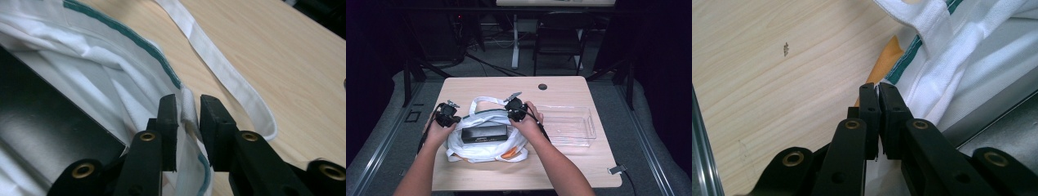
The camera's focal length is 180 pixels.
Depth order question: does pixel [1029, 15] come after the green-striped hem seen at [904, 68] going away from the camera? yes
depth from camera for pixel [910, 127]
(Unit: inches) No need to be exact. Write numbers in words. three inches
how far pixel [1029, 15] from pixel [951, 136]
(Unit: inches) No need to be exact. Write numbers in words. five inches
Which is at a greater distance from the camera, pixel [815, 52] or pixel [951, 136]? pixel [815, 52]
Could you estimate how far pixel [1004, 36] is from the camera? (Unit: inches) No need to be exact. Write numbers in words. six inches
farther from camera: pixel [971, 145] or pixel [831, 92]? pixel [831, 92]
Measure the straight-line distance from pixel [1004, 36] to pixel [815, 52]. (Unit: inches) No need to be exact. Write numbers in words. seven inches
